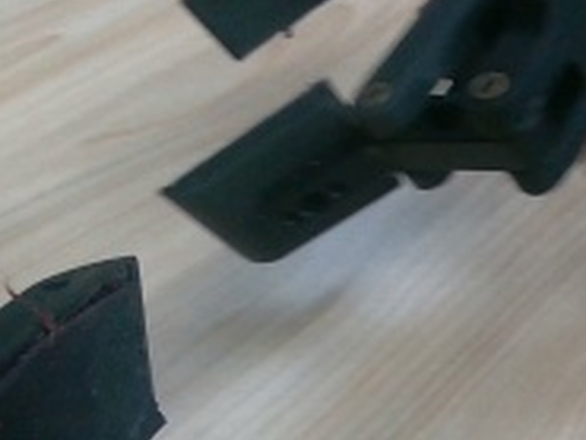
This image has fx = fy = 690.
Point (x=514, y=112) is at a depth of 0.098 m.
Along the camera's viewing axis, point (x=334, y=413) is 0.229 m out.
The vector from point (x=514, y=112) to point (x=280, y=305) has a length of 0.165 m.
